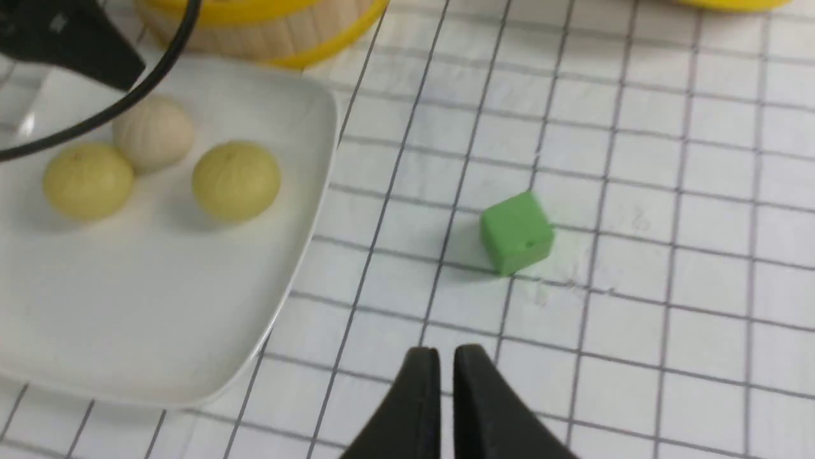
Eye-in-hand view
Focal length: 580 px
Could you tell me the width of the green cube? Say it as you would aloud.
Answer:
four centimetres
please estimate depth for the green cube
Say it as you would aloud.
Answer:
thirty-three centimetres
